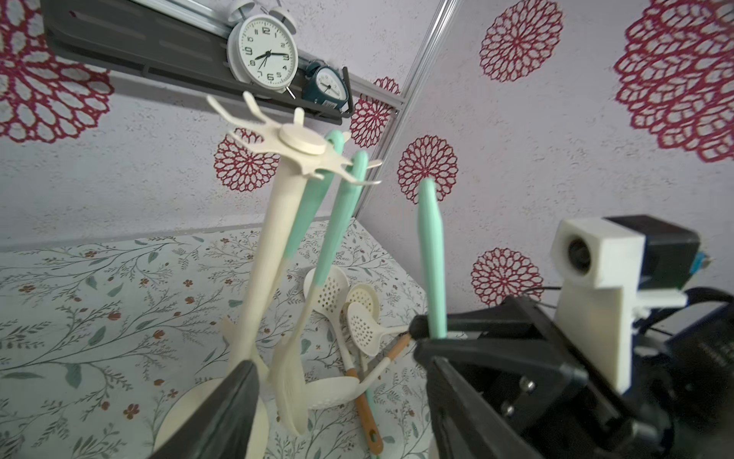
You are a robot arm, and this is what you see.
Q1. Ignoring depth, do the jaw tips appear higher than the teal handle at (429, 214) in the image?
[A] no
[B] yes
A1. A

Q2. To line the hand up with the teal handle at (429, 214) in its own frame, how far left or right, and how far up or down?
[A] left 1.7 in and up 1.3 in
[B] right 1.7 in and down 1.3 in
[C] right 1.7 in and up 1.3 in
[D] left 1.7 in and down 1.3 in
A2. C

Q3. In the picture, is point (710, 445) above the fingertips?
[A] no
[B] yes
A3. A

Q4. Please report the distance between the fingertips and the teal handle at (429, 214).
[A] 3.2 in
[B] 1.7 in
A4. A

